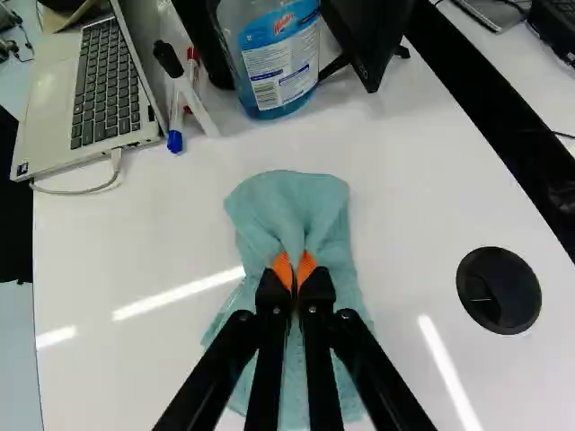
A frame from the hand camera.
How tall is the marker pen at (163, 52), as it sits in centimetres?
Its top is 11.7 cm up.

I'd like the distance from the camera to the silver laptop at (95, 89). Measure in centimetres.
32.2 cm or so.

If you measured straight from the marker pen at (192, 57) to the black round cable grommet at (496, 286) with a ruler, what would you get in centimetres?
Around 50.7 cm, point to point.

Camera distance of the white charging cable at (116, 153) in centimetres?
28.5 cm.

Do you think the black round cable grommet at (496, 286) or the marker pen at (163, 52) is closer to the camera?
The marker pen is nearer.

